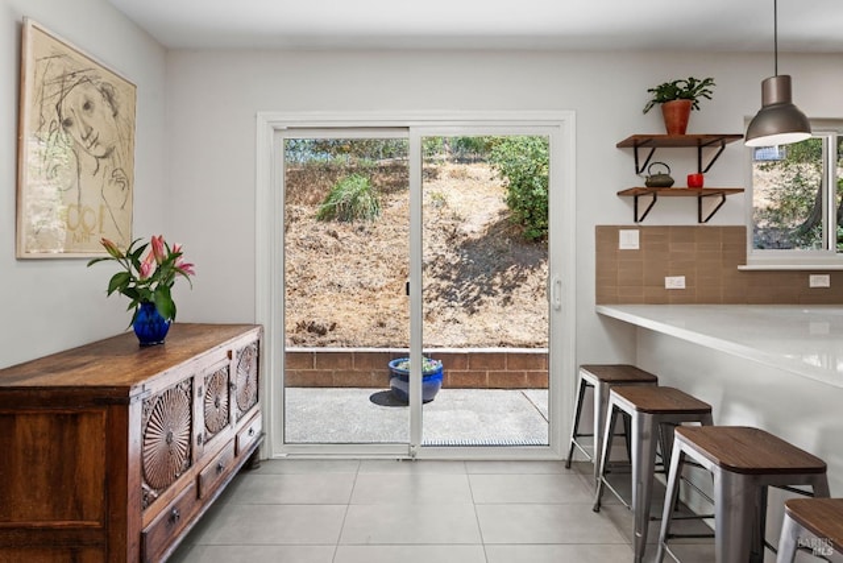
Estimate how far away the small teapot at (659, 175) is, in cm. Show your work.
Edges: (644, 181), (674, 181)
Physical size: about 17.3 cm
Size in pixels = 674 - 644 = 30 px
Focal length: about 510 px
Distance from the camera = focal length * physical size / size in pixels = 510 * 17.3 / 30 = 294.1 cm
